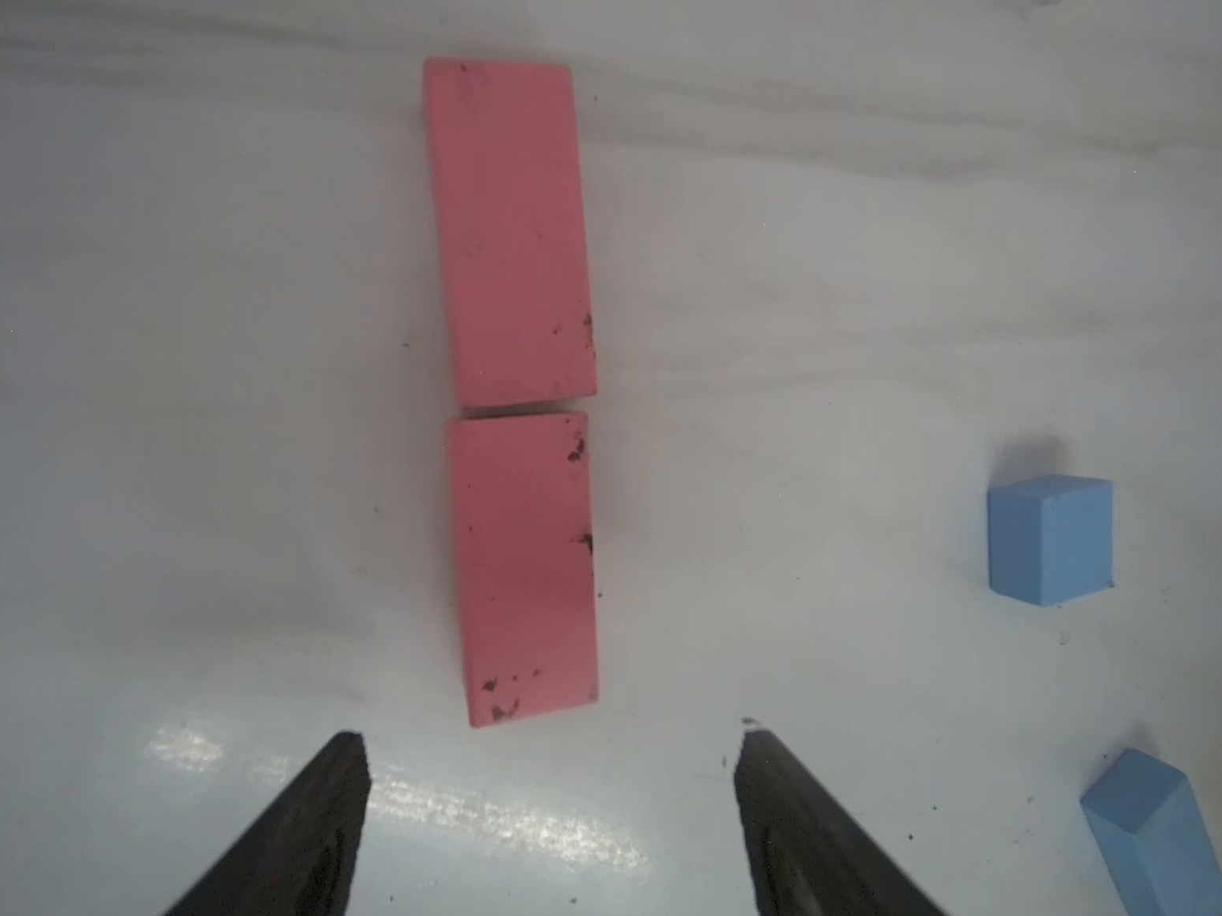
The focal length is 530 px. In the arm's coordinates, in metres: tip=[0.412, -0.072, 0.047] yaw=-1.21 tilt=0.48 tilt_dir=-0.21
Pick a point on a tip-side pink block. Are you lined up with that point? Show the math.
Tip-side pink block: pixel (527, 568)
Spot straight below the gripper: (533, 713)
Error right in the picture ≈ -0.002 m
Error up in the picture ≈ 0.029 m
Picture right, in the arm's axes = (cos(yaw), sin(yaw)) = (cos(-1.21), sin(-1.21)) = (0.353, -0.936)
Picture up, in the arm's axes = (-sin(yaw), cos(yaw)) = (0.936, 0.353)
Move = error right × picture right + error up × picture up = -0.002 × (0.353, -0.936) + 0.029 × (0.936, 0.353) = (0.026, 0.012) m
New position = tip + move = (0.412, -0.072) + (0.026, 0.012) = (0.438, -0.060) m
Distance to move = √(0.026² + 0.012²) = 0.029 m
Lined up (within 0.02 m)? 0.029 ≥ 0.02, so no
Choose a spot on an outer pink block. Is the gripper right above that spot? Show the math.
Outer pink block: pixel (510, 229)
Spot straight below the gripper: (533, 713)
Error right in the picture ≈ -0.005 m
Error up in the picture ≈ 0.091 m
Picture right, in the arm's axes = (cos(yaw), sin(yaw)) = (cos(-1.21), sin(-1.21)) = (0.353, -0.936)
Picture up, in the arm's axes = (-sin(yaw), cos(yaw)) = (0.936, 0.353)
Move = error right × picture right + error up × picture up = -0.005 × (0.353, -0.936) + 0.091 × (0.936, 0.353) = (0.083, 0.037) m
New position = tip + move = (0.412, -0.072) + (0.083, 0.037) = (0.495, -0.035) m
Distance to move = √(0.083² + 0.037²) = 0.091 m
Lined up (within 0.02 m)? 0.091 ≥ 0.02, so no
